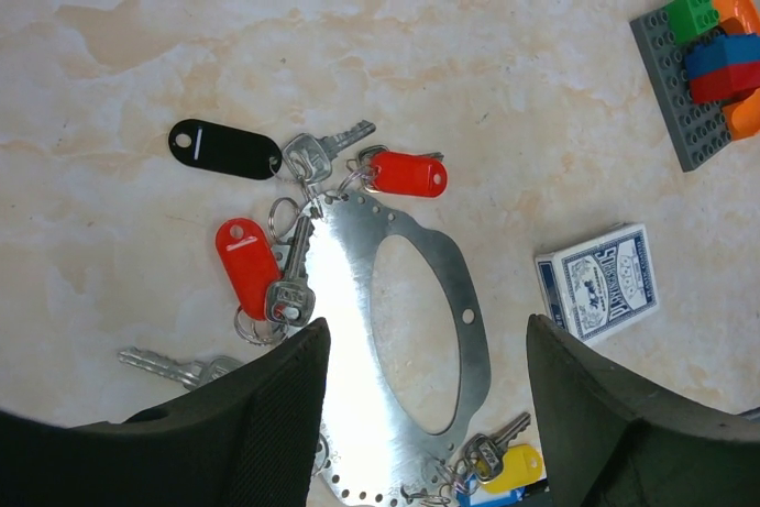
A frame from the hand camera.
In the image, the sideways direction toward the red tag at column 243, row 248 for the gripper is left.
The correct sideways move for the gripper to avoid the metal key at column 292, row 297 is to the right.
